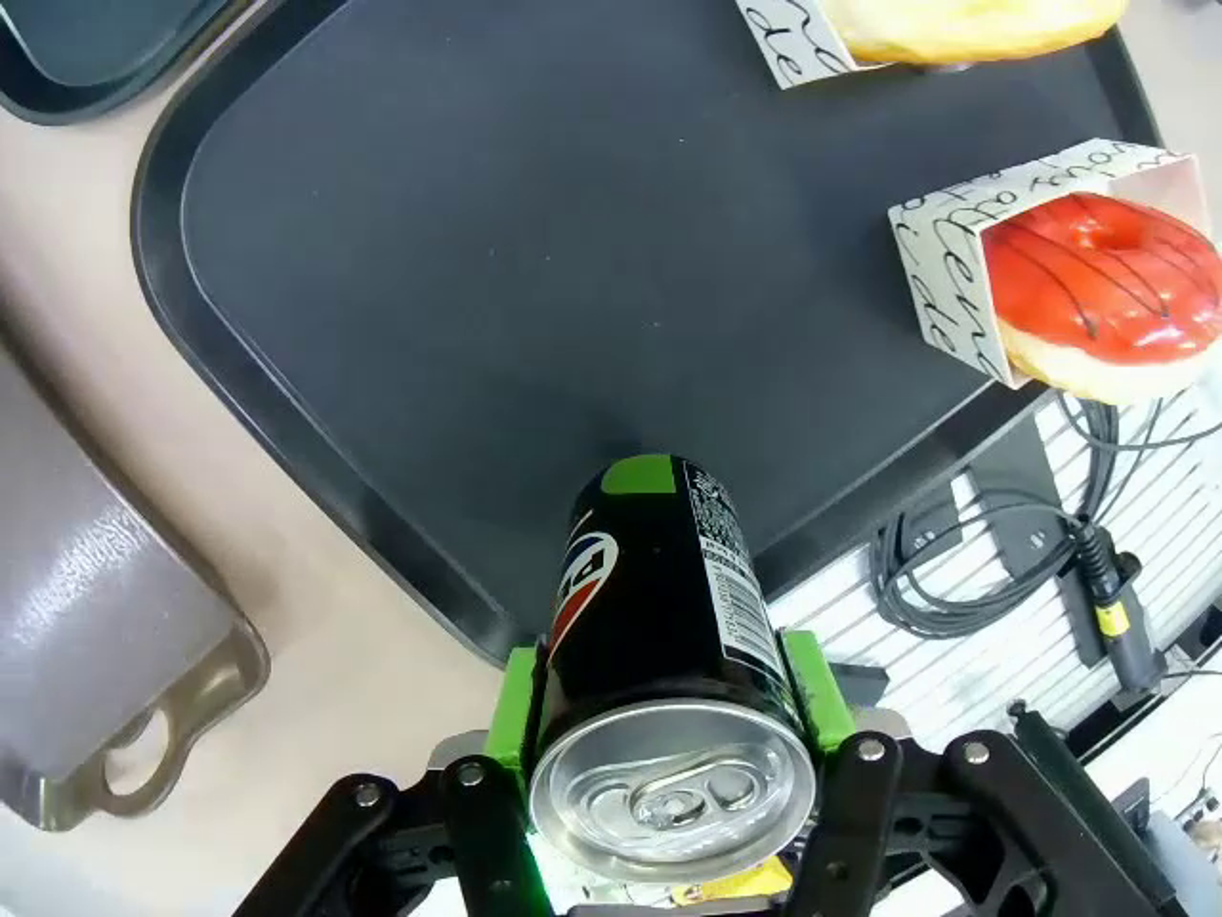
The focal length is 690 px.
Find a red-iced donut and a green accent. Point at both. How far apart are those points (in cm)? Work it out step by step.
Red-iced donut: pixel (1104, 285), depth ≈ 14.9 cm
Green accent: pixel (642, 472), depth ≈ 19.1 cm
Difference across the image ≈ 13.5 cm
Depth difference = 19.1 - 14.9 = 4.2 cm
Straight-line distance = √(difference across the image² + depth difference²) = √(13.5² + 4.2²) = 14.1 cm
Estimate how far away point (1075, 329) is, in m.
0.153
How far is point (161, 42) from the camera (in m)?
0.156
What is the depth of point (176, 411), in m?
0.211
